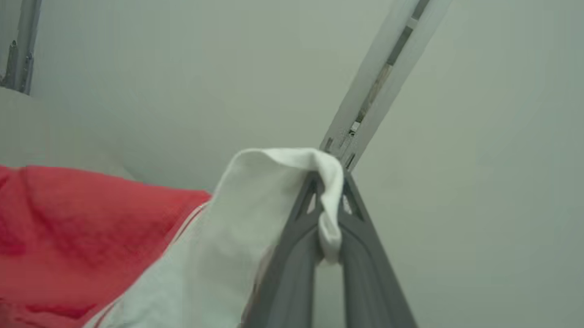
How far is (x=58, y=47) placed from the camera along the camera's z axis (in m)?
0.85

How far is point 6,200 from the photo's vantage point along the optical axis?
25.5 centimetres

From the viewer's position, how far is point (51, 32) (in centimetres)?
85.7

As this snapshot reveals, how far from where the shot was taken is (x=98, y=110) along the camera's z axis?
81.3 cm

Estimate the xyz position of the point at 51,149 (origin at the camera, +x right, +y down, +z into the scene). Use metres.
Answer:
(-0.342, -0.021, 0.451)

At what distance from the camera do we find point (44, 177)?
0.26 metres

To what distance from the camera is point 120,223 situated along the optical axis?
23.0 cm

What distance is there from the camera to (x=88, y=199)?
241 millimetres

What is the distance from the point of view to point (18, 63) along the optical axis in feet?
3.15

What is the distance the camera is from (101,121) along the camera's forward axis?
0.81 m
